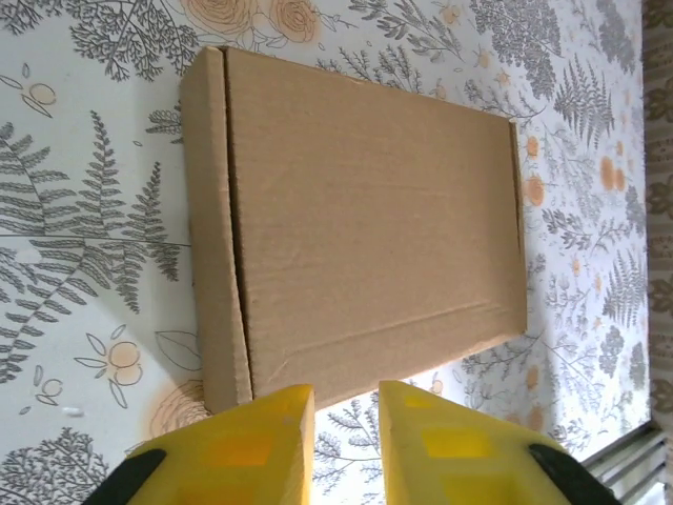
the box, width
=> Roughly 0.136m
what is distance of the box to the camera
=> Roughly 0.177m
